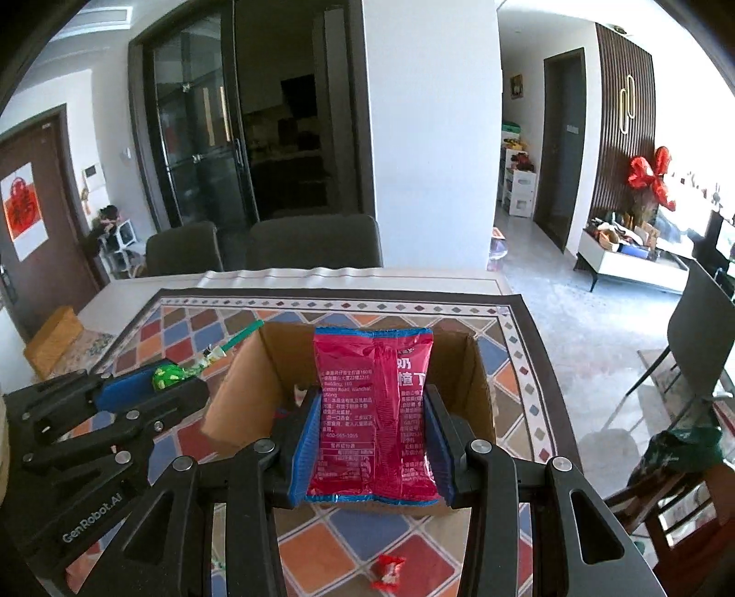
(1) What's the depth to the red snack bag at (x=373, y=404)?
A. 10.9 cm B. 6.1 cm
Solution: A. 10.9 cm
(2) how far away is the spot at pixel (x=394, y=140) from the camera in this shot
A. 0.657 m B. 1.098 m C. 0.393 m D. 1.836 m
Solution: B. 1.098 m
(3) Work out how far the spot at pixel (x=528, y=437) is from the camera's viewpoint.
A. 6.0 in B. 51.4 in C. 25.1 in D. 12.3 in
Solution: D. 12.3 in
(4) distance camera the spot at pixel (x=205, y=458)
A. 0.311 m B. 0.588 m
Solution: A. 0.311 m
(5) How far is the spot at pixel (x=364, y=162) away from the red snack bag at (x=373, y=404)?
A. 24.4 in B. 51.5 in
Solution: B. 51.5 in
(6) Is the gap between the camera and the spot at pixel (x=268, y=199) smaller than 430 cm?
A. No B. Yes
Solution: B. Yes
